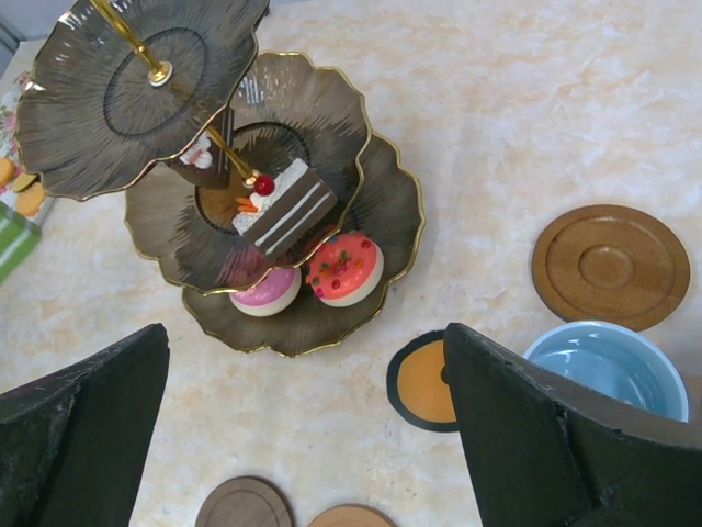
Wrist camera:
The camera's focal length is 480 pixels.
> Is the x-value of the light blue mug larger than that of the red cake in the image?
yes
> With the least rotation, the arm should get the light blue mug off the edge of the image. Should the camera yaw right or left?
left
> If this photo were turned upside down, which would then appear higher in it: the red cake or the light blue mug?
the light blue mug
